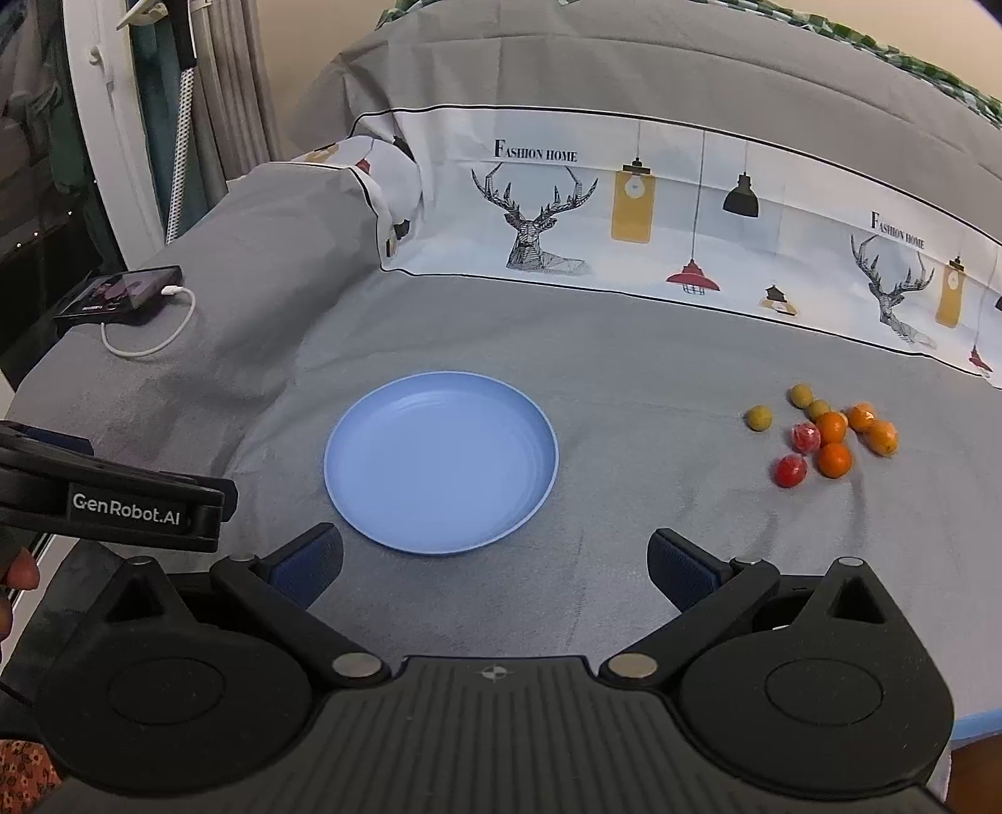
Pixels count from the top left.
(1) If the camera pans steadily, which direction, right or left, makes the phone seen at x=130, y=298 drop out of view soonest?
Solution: right
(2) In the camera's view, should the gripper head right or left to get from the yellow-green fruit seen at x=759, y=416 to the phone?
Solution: left
